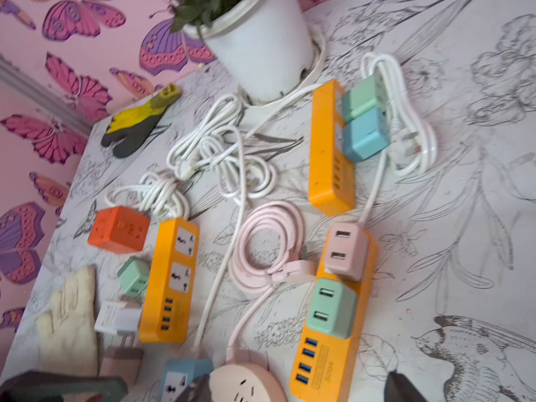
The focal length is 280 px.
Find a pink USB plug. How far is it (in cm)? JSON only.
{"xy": [347, 240], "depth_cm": 23.4}
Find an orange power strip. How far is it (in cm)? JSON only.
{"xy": [327, 354], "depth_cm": 25.5}
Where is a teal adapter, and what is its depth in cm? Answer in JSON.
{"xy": [333, 305], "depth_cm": 22.2}
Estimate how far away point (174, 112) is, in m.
0.602
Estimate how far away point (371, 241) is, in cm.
27.8
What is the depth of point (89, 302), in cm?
48.2
